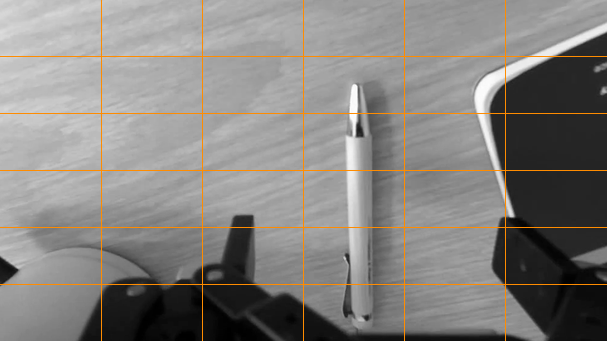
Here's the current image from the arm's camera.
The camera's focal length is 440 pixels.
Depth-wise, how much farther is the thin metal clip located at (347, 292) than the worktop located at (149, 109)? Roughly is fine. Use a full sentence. The front-to-back separation from the worktop located at (149, 109) back to the thin metal clip located at (347, 292) is 3 cm.
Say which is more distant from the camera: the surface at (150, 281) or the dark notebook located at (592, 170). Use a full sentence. Seen from the camera, of the surface at (150, 281) and the dark notebook located at (592, 170) the further one is the dark notebook located at (592, 170).
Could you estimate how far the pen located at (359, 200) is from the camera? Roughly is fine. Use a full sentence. From the viewpoint of this photo, the pen located at (359, 200) is 18 cm away.
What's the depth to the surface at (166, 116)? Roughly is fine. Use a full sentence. From the viewpoint of this photo, the surface at (166, 116) is 19 cm away.
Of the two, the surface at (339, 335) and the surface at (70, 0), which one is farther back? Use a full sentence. Comparing how far the surface at (339, 335) and the surface at (70, 0) are from the camera, the farther is the surface at (70, 0).
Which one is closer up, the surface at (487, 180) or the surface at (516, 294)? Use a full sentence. Of the surface at (487, 180) and the surface at (516, 294), the camera is closer to the surface at (516, 294).
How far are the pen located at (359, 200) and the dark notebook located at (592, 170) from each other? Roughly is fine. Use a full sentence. The straight-line distance between the pen located at (359, 200) and the dark notebook located at (592, 170) is 10 cm.
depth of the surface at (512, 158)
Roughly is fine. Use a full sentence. The distance from the camera to the surface at (512, 158) is 18 cm.
